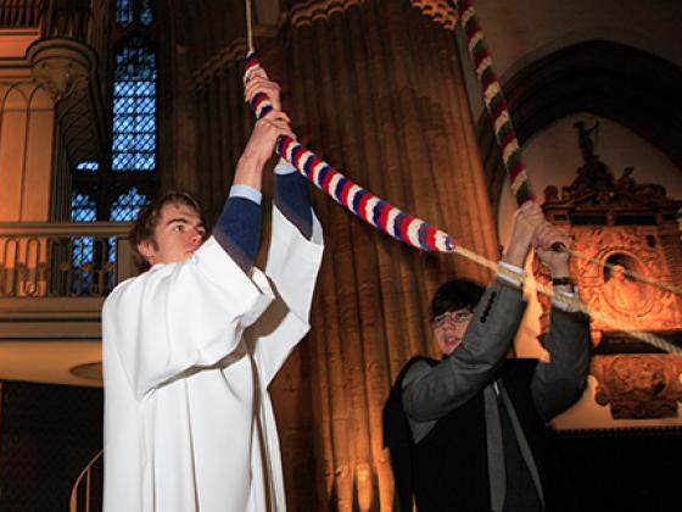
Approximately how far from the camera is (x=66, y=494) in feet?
31.3

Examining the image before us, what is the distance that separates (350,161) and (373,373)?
1940mm

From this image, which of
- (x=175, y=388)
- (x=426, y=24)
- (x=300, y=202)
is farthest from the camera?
(x=426, y=24)

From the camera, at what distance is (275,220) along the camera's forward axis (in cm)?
223

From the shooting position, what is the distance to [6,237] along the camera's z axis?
28.2 ft

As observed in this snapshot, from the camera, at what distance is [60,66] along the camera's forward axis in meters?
9.85

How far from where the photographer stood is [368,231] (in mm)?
6279

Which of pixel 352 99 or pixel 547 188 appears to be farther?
pixel 547 188

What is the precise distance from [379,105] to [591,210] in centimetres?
373

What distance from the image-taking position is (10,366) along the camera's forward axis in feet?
29.7

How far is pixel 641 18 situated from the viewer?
31.3 ft

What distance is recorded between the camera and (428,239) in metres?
1.66

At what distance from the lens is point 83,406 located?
10.1m

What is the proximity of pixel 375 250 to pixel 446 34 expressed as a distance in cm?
249

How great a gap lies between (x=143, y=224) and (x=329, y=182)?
2.03 ft

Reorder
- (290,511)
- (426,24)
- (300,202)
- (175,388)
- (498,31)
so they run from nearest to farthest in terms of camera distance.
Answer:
(175,388), (300,202), (290,511), (426,24), (498,31)

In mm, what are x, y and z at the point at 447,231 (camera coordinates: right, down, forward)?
(893, -209, 6229)

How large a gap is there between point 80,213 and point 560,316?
35.7 ft

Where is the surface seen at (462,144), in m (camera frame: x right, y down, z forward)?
(1.10, -1.01, 6.77)

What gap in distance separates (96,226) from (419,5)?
14.4 feet

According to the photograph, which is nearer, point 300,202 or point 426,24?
point 300,202

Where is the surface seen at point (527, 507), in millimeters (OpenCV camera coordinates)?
(529, 712, 2107)

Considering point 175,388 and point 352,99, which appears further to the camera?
point 352,99
